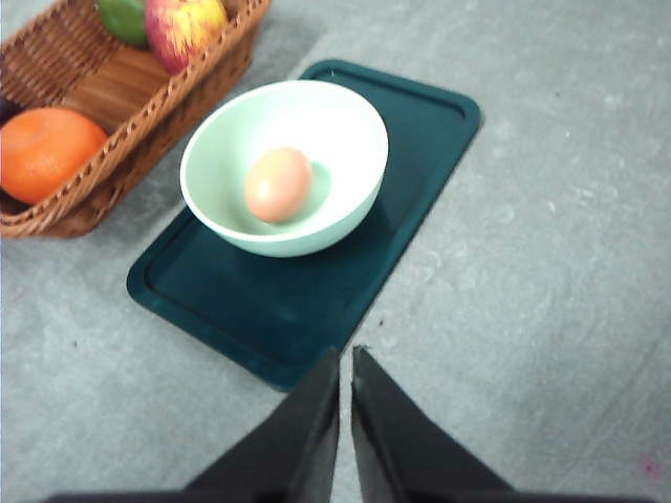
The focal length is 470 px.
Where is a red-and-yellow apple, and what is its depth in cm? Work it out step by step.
Pixel: (182, 26)
Opposite edges: (148, 37), (213, 37)
Apparent size = 213 - 148 = 65 px
Physical size ≈ 5.2 cm
Distance = focal length * physical size / apparent size = 470 * 5.2 / 65 = 37.6 cm
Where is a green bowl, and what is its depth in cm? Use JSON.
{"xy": [322, 119], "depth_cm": 33.8}
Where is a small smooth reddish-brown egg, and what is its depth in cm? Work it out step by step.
Pixel: (278, 182)
Opposite edges: (251, 212), (305, 157)
Apparent size = sqrt((305 - 251)^2 + (212 - 157)^2) = 77 px
Physical size ≈ 5.5 cm
Distance = focal length * physical size / apparent size = 470 * 5.5 / 77 = 33.6 cm
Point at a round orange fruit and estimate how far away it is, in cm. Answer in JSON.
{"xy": [47, 141], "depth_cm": 32.7}
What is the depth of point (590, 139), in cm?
35.6
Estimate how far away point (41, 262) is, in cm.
35.9
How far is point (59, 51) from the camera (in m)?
0.429
